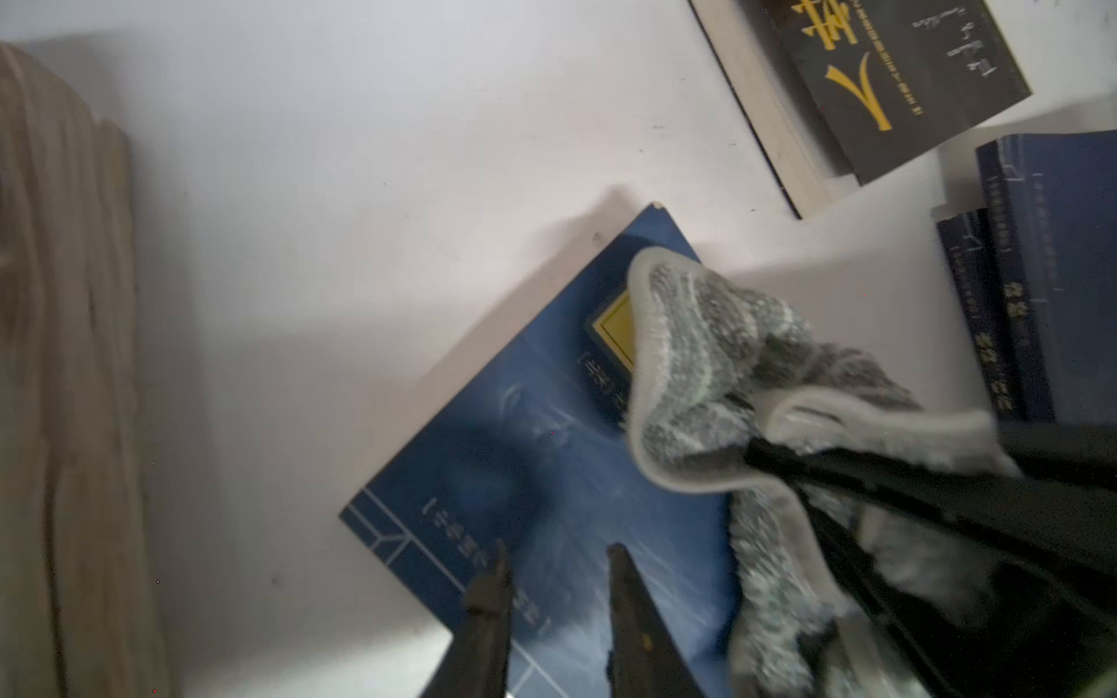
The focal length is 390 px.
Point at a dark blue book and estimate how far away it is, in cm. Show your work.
Pixel: (963, 231)
Edges: (960, 215), (1002, 419)
Span in the image = sqrt((1002 - 960)^2 + (419 - 215)^2) = 208 px
Real span: about 8.6 cm
Distance from the camera = focal length * real span / span in the image = 390 * 8.6 / 208 = 16.1 cm
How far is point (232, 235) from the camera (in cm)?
11.9
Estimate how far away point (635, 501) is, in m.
0.127
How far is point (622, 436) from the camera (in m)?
0.128
